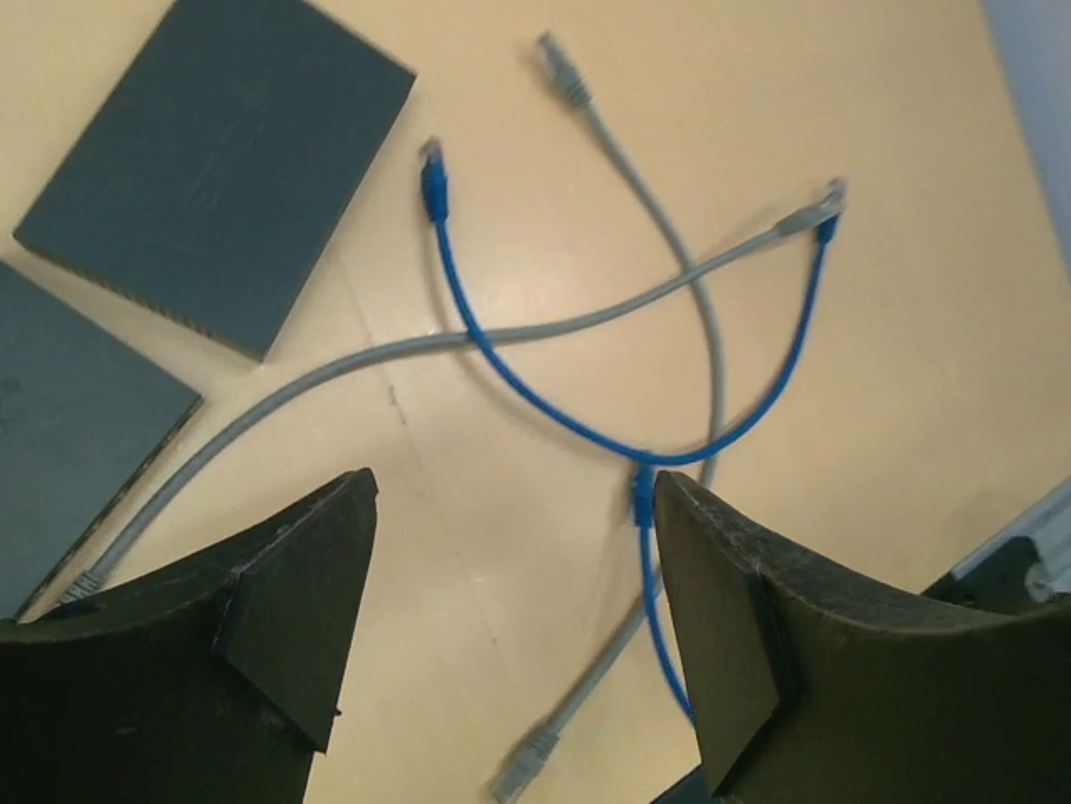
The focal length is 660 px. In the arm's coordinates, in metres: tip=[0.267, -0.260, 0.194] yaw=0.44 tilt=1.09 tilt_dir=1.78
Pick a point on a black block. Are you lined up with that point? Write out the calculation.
Black block: pixel (198, 200)
Where the gripper would land, going straight down: (378, 498)
Error right in the image: about -0.083 m
Error up in the image: about 0.123 m
Image right, in the arm's axes = (cos(yaw), sin(yaw)) = (cos(0.44), sin(0.44)) = (0.905, 0.426)
Image up, in the arm's axes = (-sin(yaw), cos(yaw)) = (-0.426, 0.905)
Move = error right * image right + error up * image up = -0.083 * (0.905, 0.426) + 0.123 * (-0.426, 0.905) = (-0.128, 0.076) m
Goal = tip + move = (0.267, -0.260) + (-0.128, 0.076) = (0.139, -0.184) m
Distance to move = sqrt((-0.128)^2 + 0.076^2) = 0.149 m
Lined up (within 0.02 m)? 0.149 >= 0.02, so no
